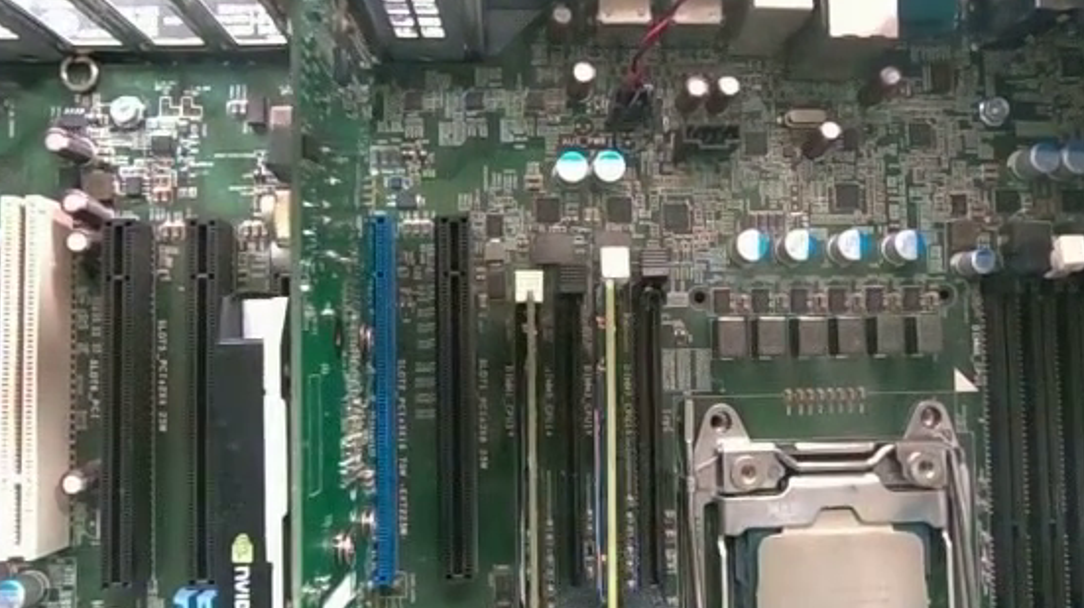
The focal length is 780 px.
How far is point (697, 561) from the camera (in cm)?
19.8
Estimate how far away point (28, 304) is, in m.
0.181
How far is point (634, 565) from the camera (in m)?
0.196
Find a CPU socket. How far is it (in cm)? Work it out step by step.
Pixel: (839, 547)
Endpoints: (687, 564), (976, 564)
Span in pixels = 976 - 687 = 289 px
Actual span: about 7.5 cm
Depth = focal length * actual span / span in pixels = 780 * 7.5 / 289 = 20.2 cm
